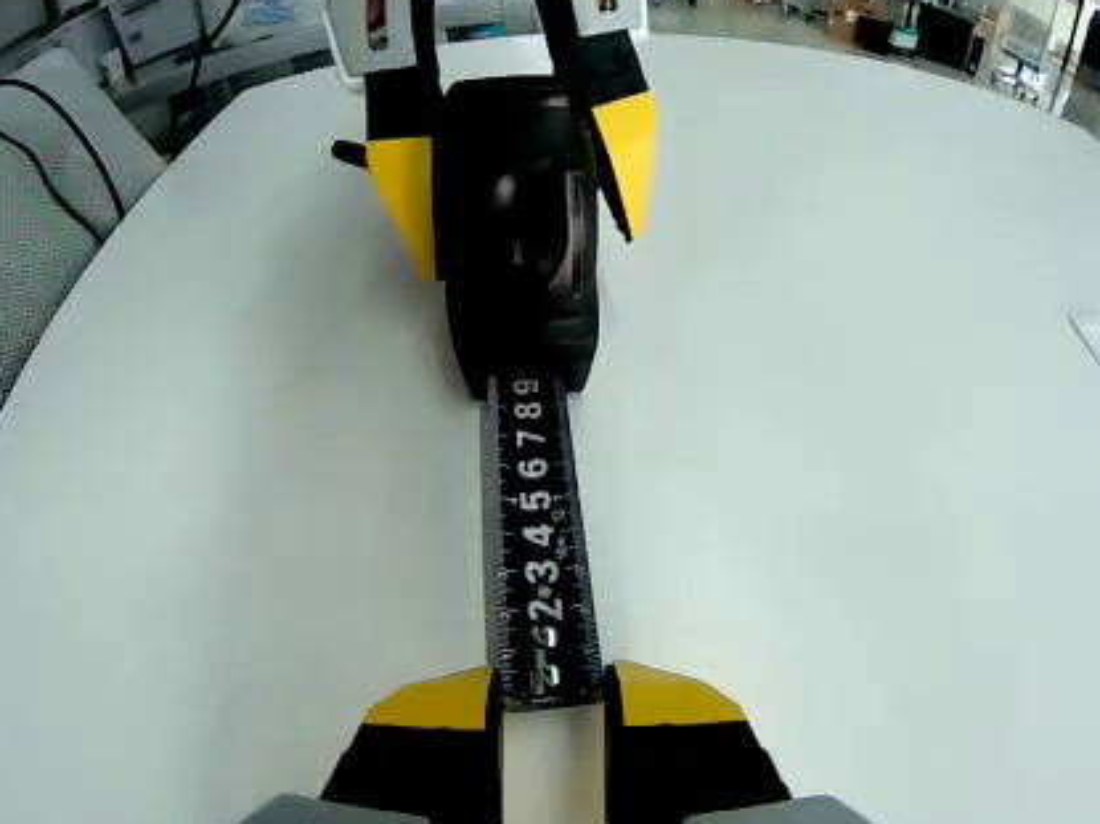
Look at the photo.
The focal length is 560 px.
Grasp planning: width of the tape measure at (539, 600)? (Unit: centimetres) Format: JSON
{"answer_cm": 2.3}

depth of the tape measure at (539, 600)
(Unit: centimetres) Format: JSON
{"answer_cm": 12.3}

